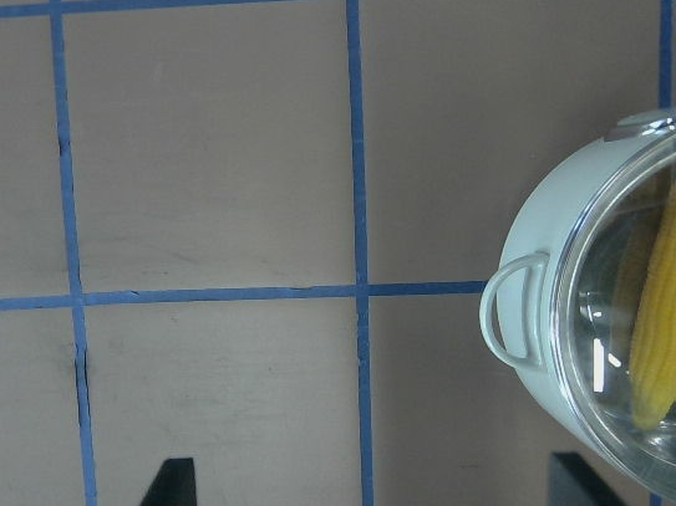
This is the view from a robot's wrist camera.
In this picture, how far from the camera is the surface at (39, 24)? A rough figure will do.
=> 460 millimetres
camera to the surface at (158, 250) distance pls
A rough figure will do.
=> 474 millimetres
Which is farther out, the surface at (168, 116) or the surface at (645, 295)?
=> the surface at (168, 116)
So how far away from us is the surface at (473, 20) in this picture? A rough figure will do.
=> 454 millimetres
